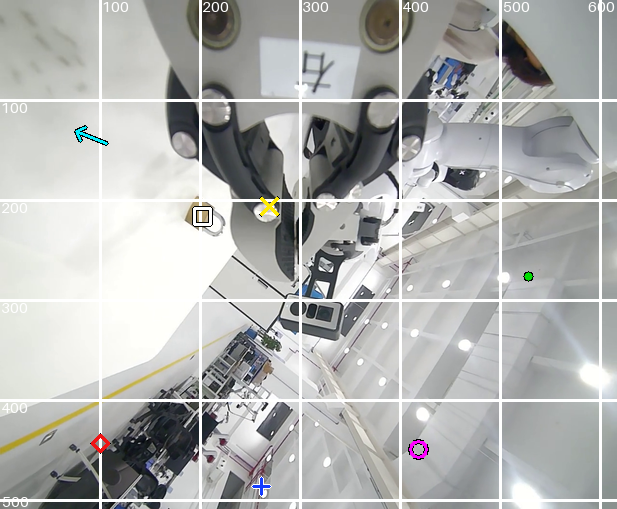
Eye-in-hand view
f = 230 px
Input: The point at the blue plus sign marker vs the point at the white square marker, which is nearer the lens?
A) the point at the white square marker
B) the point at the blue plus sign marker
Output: A) the point at the white square marker
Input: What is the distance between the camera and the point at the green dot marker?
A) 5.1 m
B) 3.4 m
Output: B) 3.4 m
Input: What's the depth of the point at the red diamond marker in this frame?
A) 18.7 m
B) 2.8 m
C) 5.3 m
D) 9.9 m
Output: B) 2.8 m
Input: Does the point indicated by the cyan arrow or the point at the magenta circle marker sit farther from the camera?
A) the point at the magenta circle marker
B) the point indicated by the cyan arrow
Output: A) the point at the magenta circle marker
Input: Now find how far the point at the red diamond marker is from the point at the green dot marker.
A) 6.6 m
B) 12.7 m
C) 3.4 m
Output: A) 6.6 m
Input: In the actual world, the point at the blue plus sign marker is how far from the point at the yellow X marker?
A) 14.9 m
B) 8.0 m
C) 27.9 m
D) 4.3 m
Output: B) 8.0 m
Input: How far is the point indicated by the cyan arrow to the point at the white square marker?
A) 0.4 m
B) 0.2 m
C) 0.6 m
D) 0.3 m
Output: B) 0.2 m
